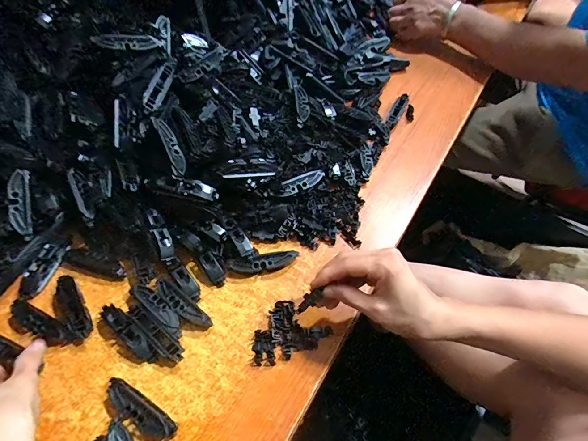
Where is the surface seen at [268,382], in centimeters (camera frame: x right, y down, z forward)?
(-2.4, 16.1, 34.3)

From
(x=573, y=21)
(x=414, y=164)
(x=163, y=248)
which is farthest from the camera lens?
(x=573, y=21)

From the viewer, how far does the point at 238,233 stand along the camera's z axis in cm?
40.2

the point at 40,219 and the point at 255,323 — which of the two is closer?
the point at 255,323

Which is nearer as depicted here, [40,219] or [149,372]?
[149,372]

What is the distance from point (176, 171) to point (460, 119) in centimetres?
43.3

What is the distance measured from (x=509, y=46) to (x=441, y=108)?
0.152 m

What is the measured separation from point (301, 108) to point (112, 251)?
290 millimetres

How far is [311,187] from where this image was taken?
43.4cm

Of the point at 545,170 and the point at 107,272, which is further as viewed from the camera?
the point at 545,170

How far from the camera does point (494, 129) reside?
675 mm

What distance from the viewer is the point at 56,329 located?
365mm

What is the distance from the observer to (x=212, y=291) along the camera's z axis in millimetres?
397

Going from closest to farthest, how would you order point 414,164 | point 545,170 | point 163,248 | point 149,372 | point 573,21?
point 149,372 → point 163,248 → point 414,164 → point 545,170 → point 573,21

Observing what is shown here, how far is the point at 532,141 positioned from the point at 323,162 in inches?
20.08

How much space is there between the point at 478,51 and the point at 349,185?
38.8 cm

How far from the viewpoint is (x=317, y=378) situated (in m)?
0.342

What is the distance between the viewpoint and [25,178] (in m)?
0.409

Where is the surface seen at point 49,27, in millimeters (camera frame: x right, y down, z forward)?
(-312, -247, 461)

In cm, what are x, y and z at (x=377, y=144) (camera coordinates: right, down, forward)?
(12.3, -11.2, 49.8)

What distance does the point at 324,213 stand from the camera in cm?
42.8

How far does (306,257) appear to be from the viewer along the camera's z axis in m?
0.415

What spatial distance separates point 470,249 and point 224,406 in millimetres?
768
